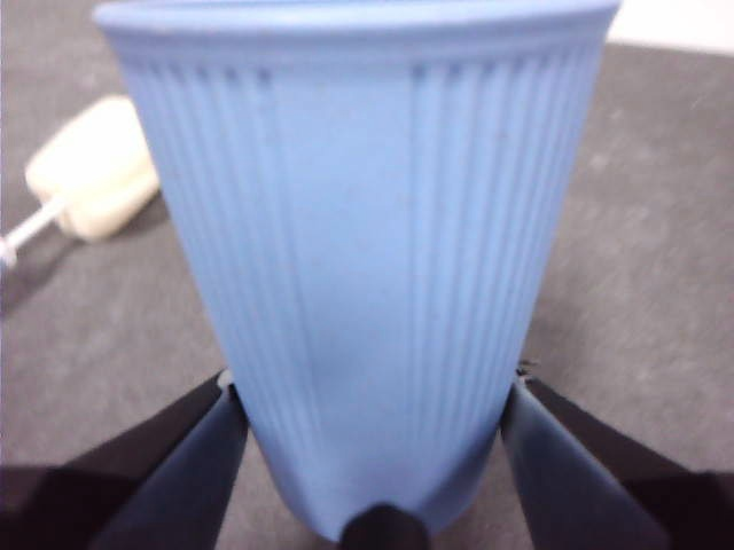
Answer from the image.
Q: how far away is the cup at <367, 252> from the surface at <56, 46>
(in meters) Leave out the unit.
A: 0.630
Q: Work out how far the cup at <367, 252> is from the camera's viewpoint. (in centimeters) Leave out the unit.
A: 6.7
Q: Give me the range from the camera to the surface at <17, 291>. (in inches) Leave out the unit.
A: 10.2
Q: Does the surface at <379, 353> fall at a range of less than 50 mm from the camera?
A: no
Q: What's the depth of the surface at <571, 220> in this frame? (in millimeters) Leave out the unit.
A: 317
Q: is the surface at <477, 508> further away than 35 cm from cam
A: no
